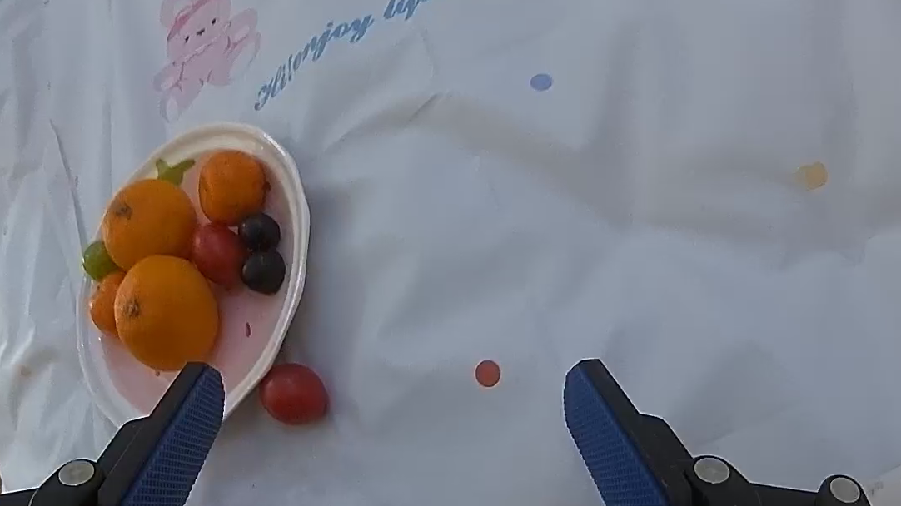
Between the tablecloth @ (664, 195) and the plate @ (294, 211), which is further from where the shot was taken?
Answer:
the plate
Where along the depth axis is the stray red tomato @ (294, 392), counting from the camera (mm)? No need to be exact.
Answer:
226 millimetres
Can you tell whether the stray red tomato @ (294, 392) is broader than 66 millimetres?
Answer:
nope
